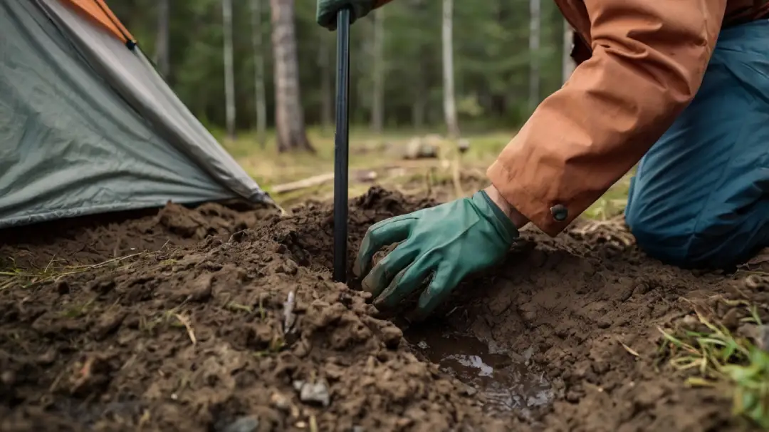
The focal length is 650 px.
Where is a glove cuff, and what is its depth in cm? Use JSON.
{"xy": [498, 217], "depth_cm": 77.9}
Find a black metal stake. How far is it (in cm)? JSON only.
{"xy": [340, 150], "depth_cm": 83.6}
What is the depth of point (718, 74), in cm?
84.6
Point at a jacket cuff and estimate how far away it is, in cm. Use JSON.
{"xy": [530, 202], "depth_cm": 75.5}
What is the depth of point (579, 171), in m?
0.736
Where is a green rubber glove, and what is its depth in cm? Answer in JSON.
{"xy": [433, 250], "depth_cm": 76.1}
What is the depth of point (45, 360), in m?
0.590
